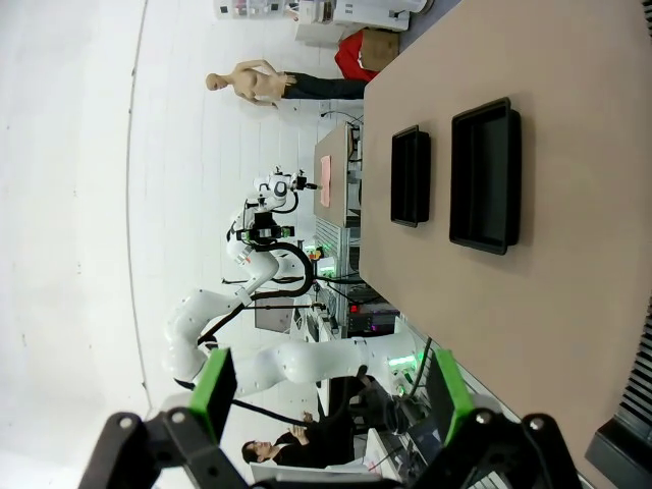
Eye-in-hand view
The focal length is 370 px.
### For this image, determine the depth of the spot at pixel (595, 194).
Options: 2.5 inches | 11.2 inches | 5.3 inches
11.2 inches

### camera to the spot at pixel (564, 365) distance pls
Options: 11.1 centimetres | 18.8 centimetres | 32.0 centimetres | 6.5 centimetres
32.0 centimetres

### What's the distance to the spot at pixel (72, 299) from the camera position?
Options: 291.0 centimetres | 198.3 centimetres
291.0 centimetres

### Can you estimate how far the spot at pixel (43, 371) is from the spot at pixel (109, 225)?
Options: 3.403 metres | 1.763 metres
1.763 metres

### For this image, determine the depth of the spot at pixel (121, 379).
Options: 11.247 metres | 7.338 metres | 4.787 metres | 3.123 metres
3.123 metres

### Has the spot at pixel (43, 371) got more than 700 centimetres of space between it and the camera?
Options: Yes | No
No

